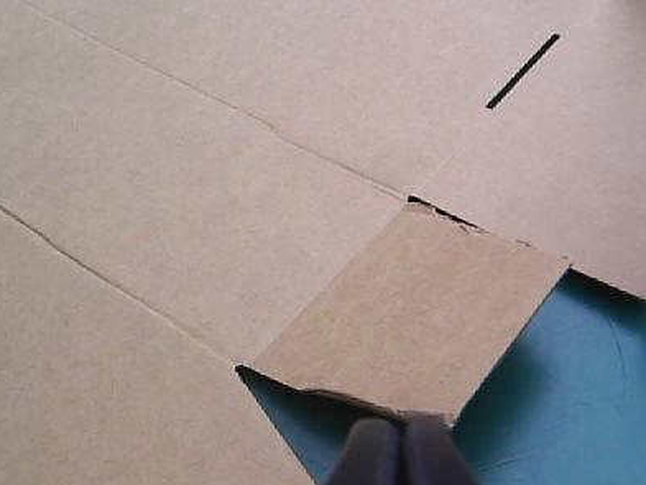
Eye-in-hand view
[request] For this image, determine the depth of the point at (x=421, y=176).
[reply] Close to 13.2 in.
[request] Given the point at (x=489, y=372) and the point at (x=352, y=127), return the one closer to the camera.
[reply] It's the point at (x=489, y=372).
[request] Please tell me the depth of the point at (x=633, y=91) as seen from the camera.
[reply] That's 13.9 in.
[request] The point at (x=515, y=431) and the point at (x=247, y=109): which is further from the camera?
[reply] The point at (x=247, y=109) is further.
